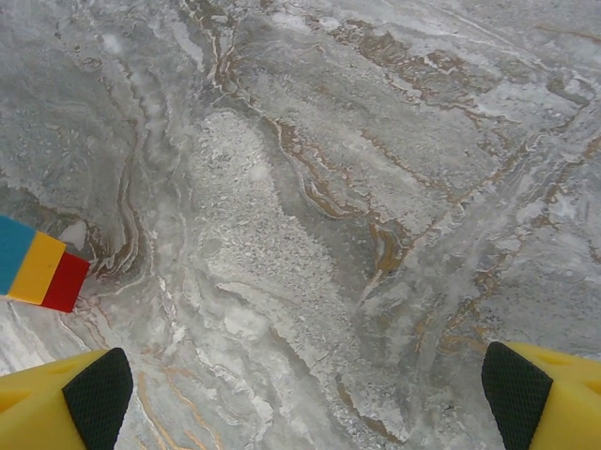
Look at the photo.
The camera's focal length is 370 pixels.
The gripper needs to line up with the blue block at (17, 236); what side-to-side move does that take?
0.140 meters to the left

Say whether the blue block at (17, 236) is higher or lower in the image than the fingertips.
higher

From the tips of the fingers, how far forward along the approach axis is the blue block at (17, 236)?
0.090 meters

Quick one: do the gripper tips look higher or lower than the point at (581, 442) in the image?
higher

